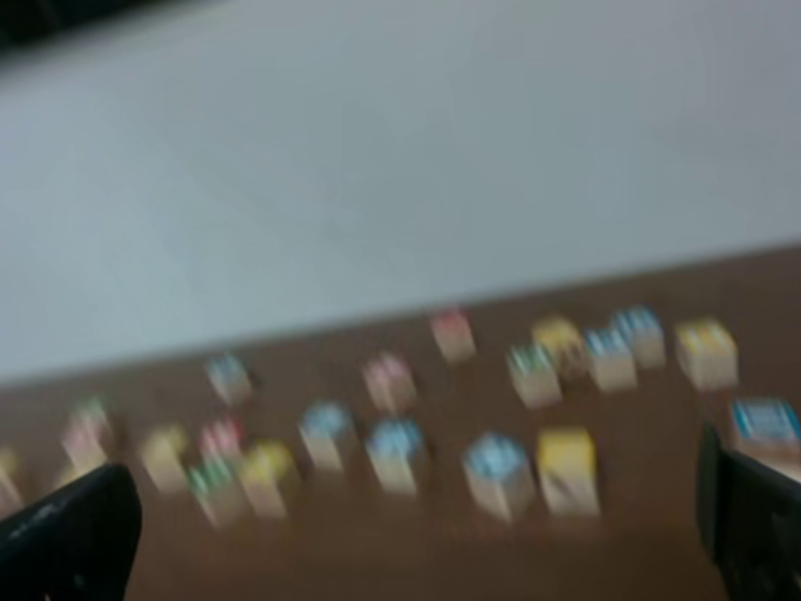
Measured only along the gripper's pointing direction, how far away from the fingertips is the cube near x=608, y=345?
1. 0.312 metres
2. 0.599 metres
1.

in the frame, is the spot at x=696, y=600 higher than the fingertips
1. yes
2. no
2.

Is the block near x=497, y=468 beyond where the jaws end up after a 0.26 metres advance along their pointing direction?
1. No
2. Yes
1.

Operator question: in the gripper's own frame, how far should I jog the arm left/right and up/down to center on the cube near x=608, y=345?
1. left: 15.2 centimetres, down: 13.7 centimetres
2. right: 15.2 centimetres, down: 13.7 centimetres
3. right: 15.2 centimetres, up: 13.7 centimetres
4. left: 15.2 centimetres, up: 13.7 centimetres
2.

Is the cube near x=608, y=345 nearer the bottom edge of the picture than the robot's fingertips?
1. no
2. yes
1.

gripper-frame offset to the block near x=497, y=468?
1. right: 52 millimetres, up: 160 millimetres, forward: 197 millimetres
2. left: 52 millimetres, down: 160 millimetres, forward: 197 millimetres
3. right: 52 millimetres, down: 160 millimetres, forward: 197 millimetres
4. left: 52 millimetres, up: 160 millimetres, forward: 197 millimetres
3.

